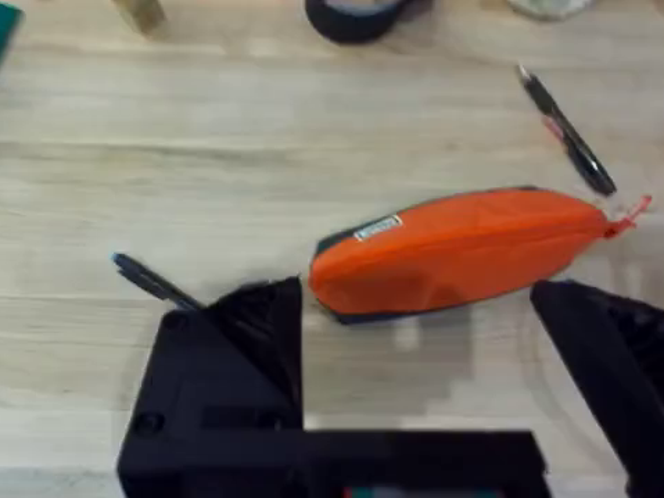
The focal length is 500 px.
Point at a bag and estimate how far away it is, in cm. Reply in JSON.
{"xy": [460, 251], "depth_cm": 35.5}
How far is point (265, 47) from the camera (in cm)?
46.8
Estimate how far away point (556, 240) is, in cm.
36.5
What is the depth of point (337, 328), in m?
0.431
